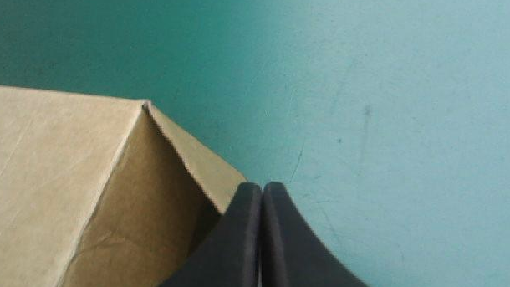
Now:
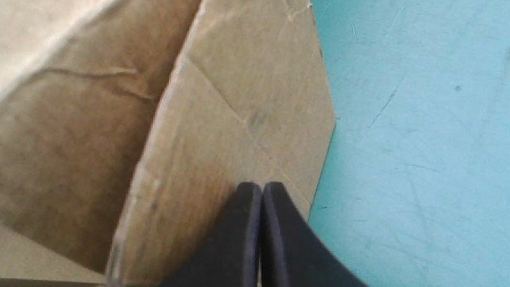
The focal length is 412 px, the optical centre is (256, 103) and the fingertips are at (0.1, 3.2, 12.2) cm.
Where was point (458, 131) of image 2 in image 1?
[346, 171]
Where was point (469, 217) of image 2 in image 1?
[364, 228]
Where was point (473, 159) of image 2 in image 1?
[358, 188]
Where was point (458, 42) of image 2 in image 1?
[334, 108]
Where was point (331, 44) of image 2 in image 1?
[253, 125]
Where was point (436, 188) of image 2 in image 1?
[341, 214]
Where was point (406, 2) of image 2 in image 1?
[296, 84]
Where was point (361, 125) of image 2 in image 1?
[285, 181]
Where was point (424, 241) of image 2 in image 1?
[341, 252]
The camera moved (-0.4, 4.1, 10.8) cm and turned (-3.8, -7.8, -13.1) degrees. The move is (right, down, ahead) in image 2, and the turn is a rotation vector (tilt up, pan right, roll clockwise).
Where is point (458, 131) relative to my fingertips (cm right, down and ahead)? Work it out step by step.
Same point in image 1: (346, 171)
Lens distortion: small
Corrected for the turn = (346, 171) rotated by (3.8, 7.8, 13.1) degrees = (390, 171)
Shift in x = 390 - 458 = -68 px
Pixels from centre = 390 - 256 = 134 px
Depth = (focal length * move right - pixels from centre * move ahead) / shift = (412 * (-0.4) - 134 * 10.8) / (-68) = (-164.8 - 1447.2) / (-68) = -1612 / (-68) = 23.7 cm
Right of the camera ≈ 11.5 cm
Down from the camera ≈ 1.6 cm
From the fingertips = (right, down, depth) - fingertips = (11.5, 1.6, 23.7) - (0.1, 3.2, 12.2) = (11.4, -1.6, 11.5) cm
Is that point where the fingertips would close? no
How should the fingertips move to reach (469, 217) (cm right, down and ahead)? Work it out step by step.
Same point in image 1: (364, 228)
Lens distortion: small
Corrected for the turn = (364, 228) rotated by (3.8, 7.8, 13.1) degrees = (394, 231)
Shift in x = 394 - 469 = -75 px
Pixels from centre = 394 - 256 = 138 px
Depth = (focal length * move right - pixels from centre * move ahead) / shift = (412 * (-0.4) - 138 * 10.8) / (-75) = (-164.8 - 1490.4) / (-75) = -1655.2 / (-75) = 22.1 cm
Right of the camera ≈ 11.3 cm
Down from the camera ≈ 6.0 cm
From the fingertips = (right, down, depth) - fingertips = (11.3, 6.0, 22.1) - (0.1, 3.2, 12.2) = (11.2, 2.8, 9.9) cm
Is that point where the fingertips would close? no
